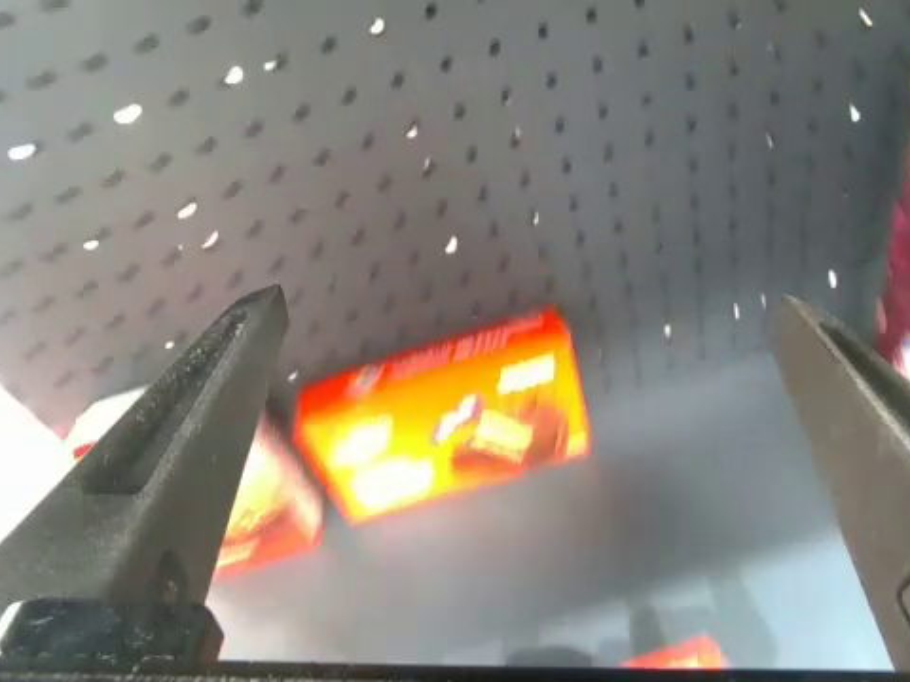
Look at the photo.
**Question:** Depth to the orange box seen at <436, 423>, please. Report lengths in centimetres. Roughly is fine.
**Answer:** roughly 40cm

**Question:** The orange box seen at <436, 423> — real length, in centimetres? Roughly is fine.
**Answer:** roughly 18cm

